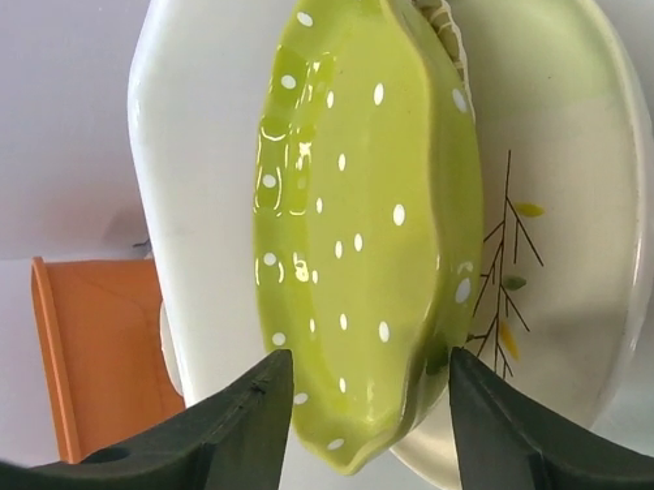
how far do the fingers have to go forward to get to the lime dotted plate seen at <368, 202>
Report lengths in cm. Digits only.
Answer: 7
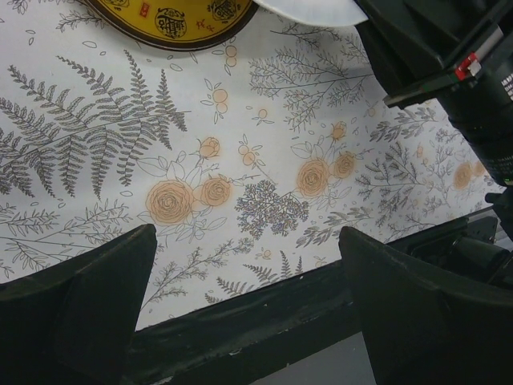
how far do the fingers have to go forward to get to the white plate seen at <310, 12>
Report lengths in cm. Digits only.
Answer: 14
